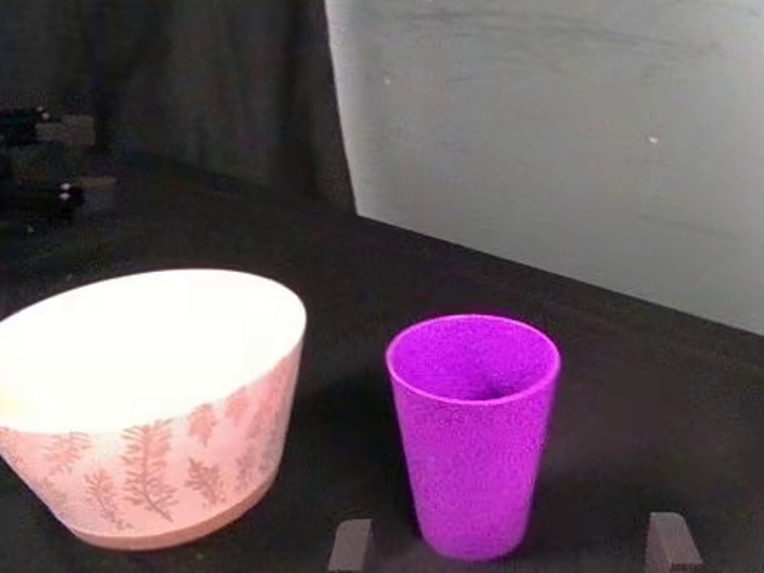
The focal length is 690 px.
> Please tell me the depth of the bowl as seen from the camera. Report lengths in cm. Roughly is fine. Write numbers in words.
Thirty-four centimetres.
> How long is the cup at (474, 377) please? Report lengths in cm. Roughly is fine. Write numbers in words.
Ten centimetres.
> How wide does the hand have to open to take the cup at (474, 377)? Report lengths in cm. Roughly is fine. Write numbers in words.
Five centimetres.
